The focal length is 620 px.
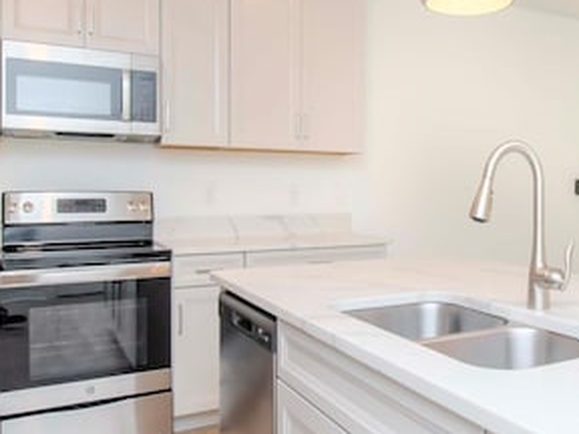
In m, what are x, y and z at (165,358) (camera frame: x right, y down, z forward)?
(-0.54, 0.65, 3.05)

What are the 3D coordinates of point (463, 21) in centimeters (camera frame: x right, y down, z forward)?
(122, -137, 417)

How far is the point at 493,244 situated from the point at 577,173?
1021 millimetres

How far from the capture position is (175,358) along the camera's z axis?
3.09m

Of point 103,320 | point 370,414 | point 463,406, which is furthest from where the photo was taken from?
point 103,320

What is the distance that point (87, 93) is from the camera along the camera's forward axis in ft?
9.98

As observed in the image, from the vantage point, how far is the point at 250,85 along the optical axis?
3350 mm

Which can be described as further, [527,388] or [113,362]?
[113,362]

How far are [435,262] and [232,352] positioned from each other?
0.85 m

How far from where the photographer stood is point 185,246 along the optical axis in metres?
3.18

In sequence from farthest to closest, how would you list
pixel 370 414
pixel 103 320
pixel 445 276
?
pixel 103 320, pixel 445 276, pixel 370 414

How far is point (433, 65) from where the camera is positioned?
413cm

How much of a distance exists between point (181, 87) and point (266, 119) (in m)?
0.46

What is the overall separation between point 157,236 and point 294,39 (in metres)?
1.29

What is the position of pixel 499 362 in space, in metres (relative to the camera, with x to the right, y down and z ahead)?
(0.50, 0.35, 1.44)

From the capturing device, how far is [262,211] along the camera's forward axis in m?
3.73

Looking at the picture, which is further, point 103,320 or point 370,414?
point 103,320

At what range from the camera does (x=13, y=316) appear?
9.19 ft

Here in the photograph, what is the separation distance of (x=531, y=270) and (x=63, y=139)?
8.24ft

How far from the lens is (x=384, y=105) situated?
401 cm

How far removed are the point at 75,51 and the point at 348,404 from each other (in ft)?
7.62

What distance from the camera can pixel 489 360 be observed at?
1430 mm

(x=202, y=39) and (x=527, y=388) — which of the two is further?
(x=202, y=39)
